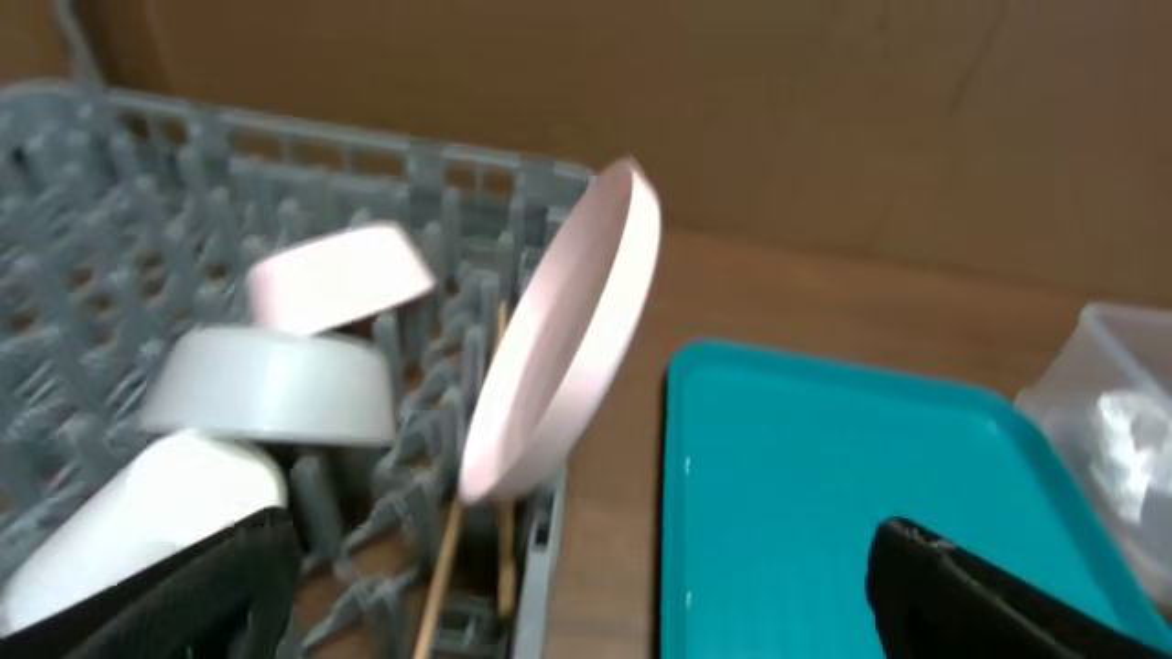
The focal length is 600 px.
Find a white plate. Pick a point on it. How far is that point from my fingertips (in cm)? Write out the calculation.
Where the fingertips would meet: pixel (582, 541), depth ~ 9.5 cm
White plate: pixel (555, 321), depth ~ 36.5 cm
Ahead = object depth - fingertip depth = 36.5 - 9.5 = 27.0 cm
Right of the fingertips ~ -1.9 cm
Down from the fingertips ~ -4.0 cm
Distance = sqrt(ahead**2 + right**2 + down**2) = sqrt(27.0**2 + (-1.9)**2 + (-4.0)**2) = 27.4 cm
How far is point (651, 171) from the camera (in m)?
0.624
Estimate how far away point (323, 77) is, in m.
0.590
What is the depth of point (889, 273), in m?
0.653
